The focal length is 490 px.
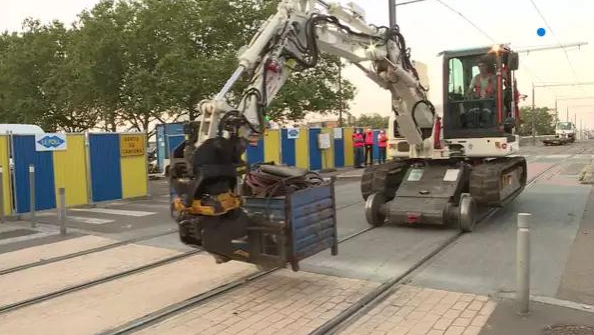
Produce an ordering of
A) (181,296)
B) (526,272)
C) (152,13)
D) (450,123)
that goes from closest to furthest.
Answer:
1. (526,272)
2. (181,296)
3. (450,123)
4. (152,13)

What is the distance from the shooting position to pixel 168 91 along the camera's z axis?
26.3 metres

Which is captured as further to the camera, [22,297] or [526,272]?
[22,297]

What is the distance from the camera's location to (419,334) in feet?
14.2

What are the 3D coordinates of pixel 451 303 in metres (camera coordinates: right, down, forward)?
(1.58, 1.39, 5.00)

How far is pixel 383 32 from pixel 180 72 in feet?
62.7

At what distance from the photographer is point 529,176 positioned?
55.8ft

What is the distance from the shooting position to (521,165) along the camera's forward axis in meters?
11.9

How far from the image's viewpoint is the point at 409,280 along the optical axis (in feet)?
19.2

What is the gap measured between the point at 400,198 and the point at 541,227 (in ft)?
8.05

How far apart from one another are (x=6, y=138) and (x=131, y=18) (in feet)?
64.8

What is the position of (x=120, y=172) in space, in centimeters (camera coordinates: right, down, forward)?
(-511, 14, 1413)

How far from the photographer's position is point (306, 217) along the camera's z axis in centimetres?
544

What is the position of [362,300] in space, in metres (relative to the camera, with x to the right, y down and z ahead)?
(0.69, 1.40, 5.14)

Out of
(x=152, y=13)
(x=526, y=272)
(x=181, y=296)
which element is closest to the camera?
(x=526, y=272)

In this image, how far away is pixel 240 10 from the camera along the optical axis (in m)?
27.7

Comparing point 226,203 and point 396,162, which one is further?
point 396,162

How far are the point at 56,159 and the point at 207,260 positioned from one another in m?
7.53

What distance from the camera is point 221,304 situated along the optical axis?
523cm

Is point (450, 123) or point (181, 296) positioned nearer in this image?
point (181, 296)

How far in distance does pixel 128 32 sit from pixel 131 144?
54.2 ft

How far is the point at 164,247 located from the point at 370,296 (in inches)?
160

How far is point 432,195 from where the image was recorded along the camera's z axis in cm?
887
